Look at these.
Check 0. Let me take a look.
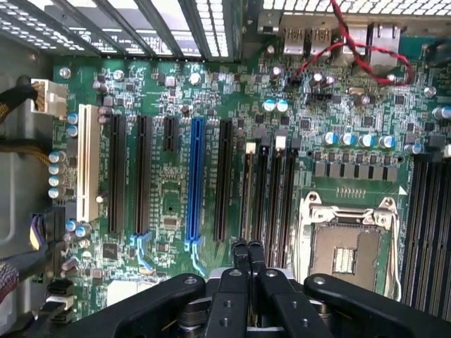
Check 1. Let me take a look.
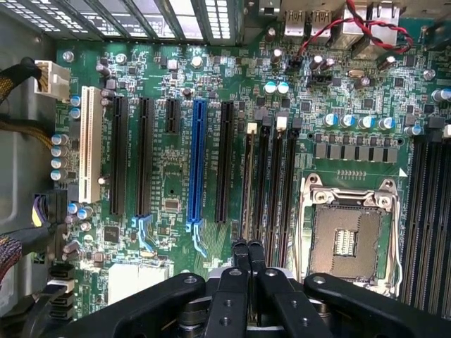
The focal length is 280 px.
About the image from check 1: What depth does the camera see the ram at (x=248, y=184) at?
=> 21.0 centimetres
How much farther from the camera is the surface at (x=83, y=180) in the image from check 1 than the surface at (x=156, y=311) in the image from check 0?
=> 11.6 centimetres
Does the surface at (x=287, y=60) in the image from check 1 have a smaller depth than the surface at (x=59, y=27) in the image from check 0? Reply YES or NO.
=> NO
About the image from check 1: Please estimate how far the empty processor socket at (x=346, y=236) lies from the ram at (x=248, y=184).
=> 8.4 centimetres
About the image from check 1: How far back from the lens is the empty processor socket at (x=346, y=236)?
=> 20.9 centimetres
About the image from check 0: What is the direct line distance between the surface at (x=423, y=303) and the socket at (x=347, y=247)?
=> 7.2 centimetres
